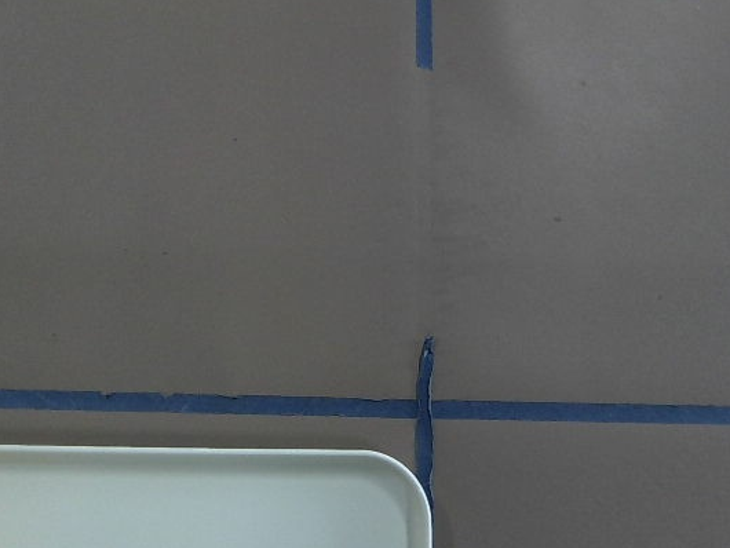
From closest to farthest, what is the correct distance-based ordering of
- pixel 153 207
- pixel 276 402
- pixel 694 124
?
pixel 276 402 < pixel 153 207 < pixel 694 124

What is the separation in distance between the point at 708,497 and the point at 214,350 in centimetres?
27.2

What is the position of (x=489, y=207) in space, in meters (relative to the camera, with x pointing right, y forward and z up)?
(0.072, 0.372, 0.039)

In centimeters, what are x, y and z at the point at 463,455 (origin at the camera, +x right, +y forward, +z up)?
(5.1, 33.2, -9.5)

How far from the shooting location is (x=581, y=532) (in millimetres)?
324

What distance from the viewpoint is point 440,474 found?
32.9 centimetres

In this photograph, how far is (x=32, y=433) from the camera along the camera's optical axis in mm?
325

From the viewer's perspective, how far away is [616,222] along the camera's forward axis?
1.223 ft

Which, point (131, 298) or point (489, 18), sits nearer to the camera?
point (131, 298)

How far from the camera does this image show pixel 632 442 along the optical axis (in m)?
0.338

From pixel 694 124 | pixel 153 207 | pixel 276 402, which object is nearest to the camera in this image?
pixel 276 402

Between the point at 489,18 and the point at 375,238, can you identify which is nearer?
the point at 375,238

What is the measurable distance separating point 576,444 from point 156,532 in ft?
0.719

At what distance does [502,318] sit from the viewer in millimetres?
353

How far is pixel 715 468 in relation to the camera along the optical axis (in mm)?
336

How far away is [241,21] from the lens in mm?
399

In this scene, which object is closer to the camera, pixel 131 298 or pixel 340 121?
pixel 131 298

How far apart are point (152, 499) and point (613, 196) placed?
0.304 meters

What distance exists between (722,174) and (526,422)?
0.640 feet

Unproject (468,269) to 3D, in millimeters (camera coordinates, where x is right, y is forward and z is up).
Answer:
(59, 361, 3)

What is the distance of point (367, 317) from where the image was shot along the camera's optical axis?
350mm

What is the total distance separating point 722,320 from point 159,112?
0.345 m

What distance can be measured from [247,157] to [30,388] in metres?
0.170
